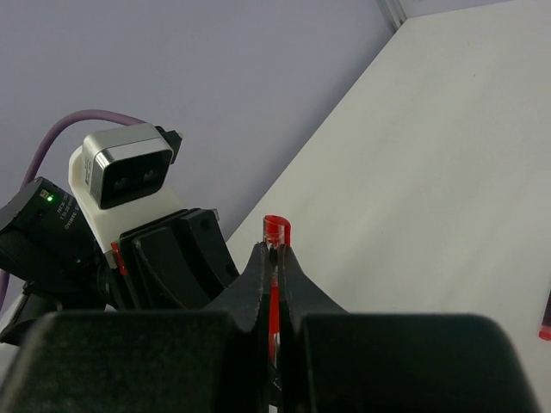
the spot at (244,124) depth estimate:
68.7 cm
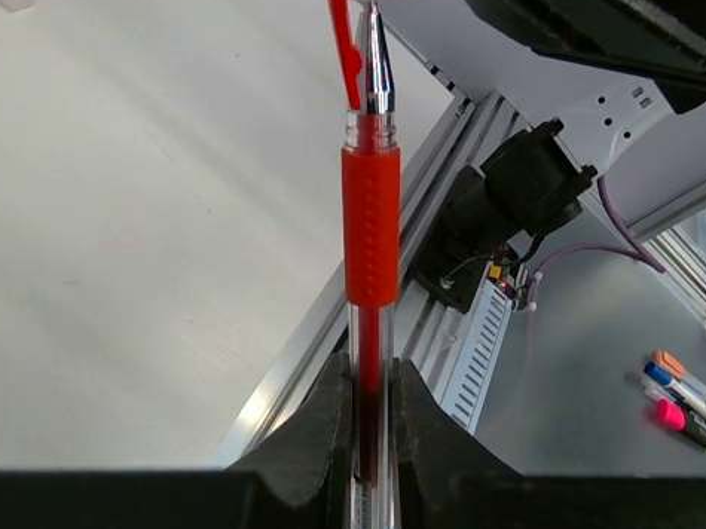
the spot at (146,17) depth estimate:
50.3 cm
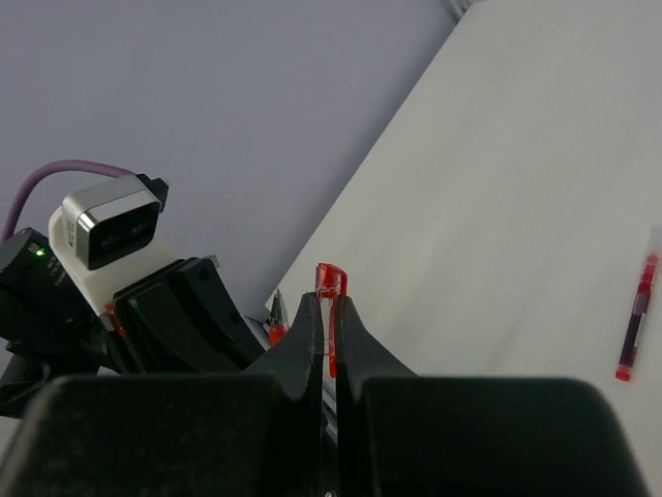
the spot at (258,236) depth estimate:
73.1 cm
